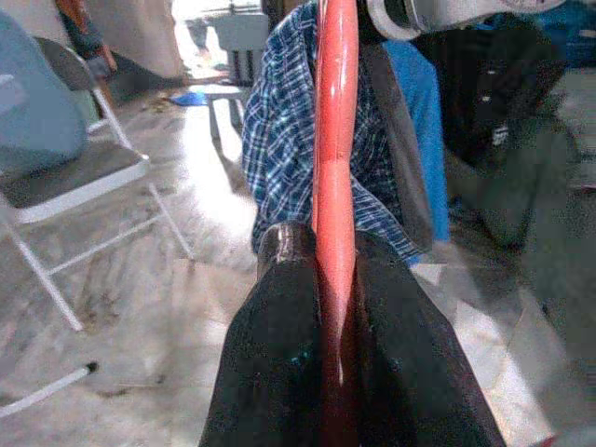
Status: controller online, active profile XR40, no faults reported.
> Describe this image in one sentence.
Your dark gripper fingers are around a long, glossy reddish-pink bar, with a folding chair on the left, hanging fabric behind and a pale floor in a cluttered room.
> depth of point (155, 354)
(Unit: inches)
39.5
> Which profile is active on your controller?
XR40
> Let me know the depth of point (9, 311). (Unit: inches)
46.1
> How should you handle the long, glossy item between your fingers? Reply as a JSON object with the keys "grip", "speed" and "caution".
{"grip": "firm but gentle", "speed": "slow", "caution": "keep the long ends from hitting nearby things"}
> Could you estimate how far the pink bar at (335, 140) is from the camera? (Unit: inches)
3.4
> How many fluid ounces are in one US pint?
There are 16 US fluid ounces in one US pint.
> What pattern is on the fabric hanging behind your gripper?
It has a blue and white plaid pattern.
